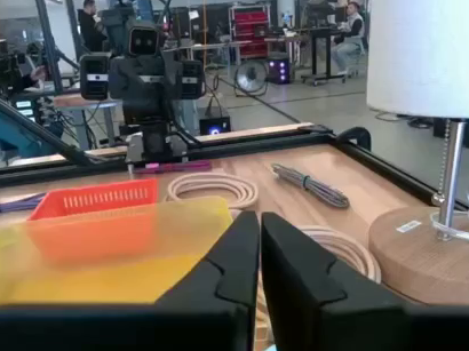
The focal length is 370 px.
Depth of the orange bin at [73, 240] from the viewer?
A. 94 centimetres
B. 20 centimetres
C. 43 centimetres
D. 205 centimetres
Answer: C
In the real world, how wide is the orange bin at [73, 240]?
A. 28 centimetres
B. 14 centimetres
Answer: B
